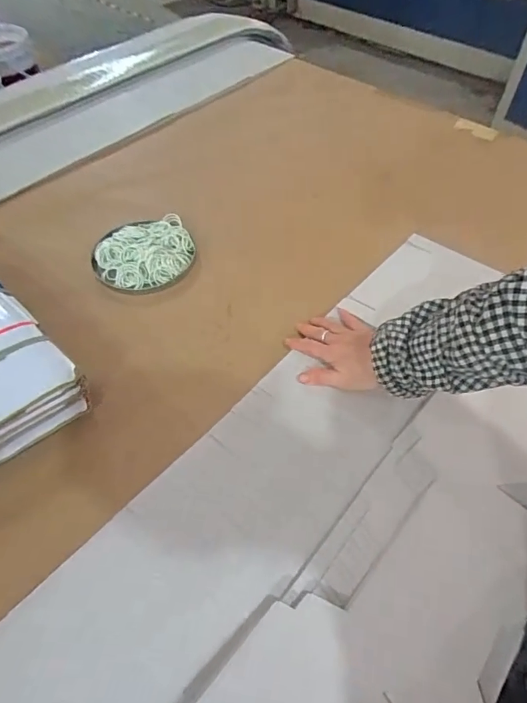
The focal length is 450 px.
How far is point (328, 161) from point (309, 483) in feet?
2.559

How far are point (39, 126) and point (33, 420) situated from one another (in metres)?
0.768

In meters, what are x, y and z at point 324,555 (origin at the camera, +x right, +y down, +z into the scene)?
(0.061, 0.201, 0.445)

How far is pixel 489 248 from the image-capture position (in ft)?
3.355

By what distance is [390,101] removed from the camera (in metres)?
1.020

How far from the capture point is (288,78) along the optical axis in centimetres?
107.7

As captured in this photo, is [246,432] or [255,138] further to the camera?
[255,138]

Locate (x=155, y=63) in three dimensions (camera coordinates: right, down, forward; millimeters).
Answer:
(-256, -687, 1084)

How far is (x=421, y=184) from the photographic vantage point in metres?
1.006

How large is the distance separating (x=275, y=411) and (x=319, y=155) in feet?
2.281

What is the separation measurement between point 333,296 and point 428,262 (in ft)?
1.494

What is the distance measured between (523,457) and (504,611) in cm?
17.1

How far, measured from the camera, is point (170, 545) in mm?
455

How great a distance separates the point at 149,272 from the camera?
2.296 feet

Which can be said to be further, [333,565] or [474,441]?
[474,441]

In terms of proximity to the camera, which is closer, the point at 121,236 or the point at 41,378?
the point at 41,378

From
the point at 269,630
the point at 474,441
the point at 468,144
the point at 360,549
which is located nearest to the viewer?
the point at 269,630

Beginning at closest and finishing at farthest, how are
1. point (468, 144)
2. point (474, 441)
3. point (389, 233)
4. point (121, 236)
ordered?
point (474, 441) → point (121, 236) → point (468, 144) → point (389, 233)

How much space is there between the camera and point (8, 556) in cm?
48.4

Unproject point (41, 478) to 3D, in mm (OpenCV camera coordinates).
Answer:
(-249, 143, 516)

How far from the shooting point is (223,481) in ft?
1.616

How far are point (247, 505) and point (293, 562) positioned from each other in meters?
0.073

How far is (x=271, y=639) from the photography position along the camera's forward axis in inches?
15.66
